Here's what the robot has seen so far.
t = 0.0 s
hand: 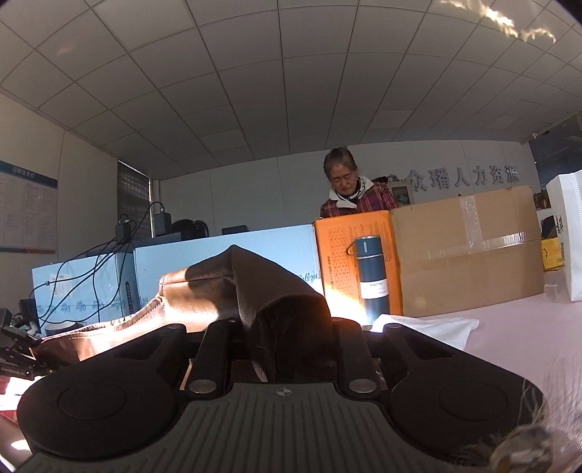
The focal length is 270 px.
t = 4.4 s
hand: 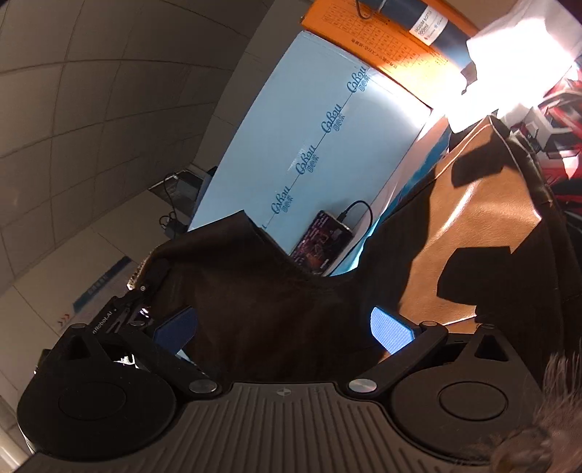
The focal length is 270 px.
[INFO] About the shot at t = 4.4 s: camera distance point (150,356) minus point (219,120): -3.85 m
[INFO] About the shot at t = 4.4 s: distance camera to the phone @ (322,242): 0.48 m
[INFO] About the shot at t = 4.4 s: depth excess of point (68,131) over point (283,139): 1.07 m
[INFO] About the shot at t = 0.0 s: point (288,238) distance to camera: 0.68 m
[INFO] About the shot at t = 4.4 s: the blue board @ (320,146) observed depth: 0.44 m
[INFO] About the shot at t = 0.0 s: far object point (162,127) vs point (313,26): point (162,127)
